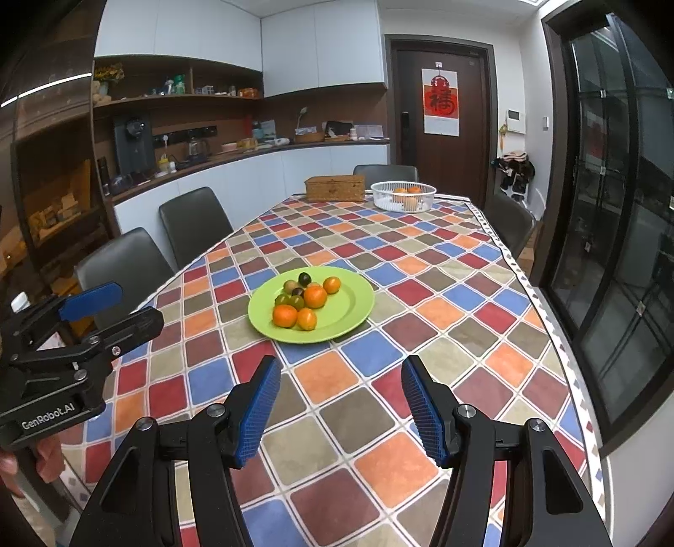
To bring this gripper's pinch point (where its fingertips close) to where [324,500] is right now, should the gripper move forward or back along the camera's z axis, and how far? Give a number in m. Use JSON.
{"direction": "forward", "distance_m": 0.064}

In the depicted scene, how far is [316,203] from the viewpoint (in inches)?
42.16

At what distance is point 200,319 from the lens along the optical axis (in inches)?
17.52

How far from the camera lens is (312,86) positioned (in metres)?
1.592

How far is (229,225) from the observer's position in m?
1.300

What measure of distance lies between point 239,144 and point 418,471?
7.635 feet

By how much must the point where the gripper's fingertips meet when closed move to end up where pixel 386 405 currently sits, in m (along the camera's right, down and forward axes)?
(0.053, 0.102, 0.158)

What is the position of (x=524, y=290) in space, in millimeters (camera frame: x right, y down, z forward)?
(393, 1, 457)

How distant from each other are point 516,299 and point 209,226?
4.273 ft

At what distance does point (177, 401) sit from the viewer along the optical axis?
28.9 centimetres

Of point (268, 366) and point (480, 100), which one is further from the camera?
point (480, 100)

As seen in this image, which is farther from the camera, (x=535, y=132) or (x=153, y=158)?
(x=535, y=132)

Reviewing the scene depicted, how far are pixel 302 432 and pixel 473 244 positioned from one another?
63.5cm

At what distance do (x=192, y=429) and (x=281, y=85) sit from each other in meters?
2.376

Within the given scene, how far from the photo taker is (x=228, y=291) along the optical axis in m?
0.521

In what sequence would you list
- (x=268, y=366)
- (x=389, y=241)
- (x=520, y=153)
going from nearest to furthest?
(x=268, y=366), (x=389, y=241), (x=520, y=153)

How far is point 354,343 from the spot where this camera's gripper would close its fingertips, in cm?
25.5

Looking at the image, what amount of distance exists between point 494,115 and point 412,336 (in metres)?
2.325

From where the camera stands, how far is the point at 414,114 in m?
1.922

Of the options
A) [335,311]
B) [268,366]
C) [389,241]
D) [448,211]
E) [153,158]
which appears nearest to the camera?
[268,366]

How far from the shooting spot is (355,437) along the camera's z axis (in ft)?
0.833

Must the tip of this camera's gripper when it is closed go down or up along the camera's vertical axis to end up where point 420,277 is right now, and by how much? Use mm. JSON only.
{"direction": "up", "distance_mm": 62}

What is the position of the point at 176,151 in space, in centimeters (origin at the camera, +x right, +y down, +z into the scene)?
(-113.4, -95.7, 133.3)

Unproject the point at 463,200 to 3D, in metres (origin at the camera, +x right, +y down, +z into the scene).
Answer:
(0.574, -0.424, 1.079)

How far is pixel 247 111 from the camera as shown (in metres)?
1.959

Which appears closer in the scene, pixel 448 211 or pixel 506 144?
pixel 448 211

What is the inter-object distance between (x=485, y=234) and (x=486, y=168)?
1.811 meters
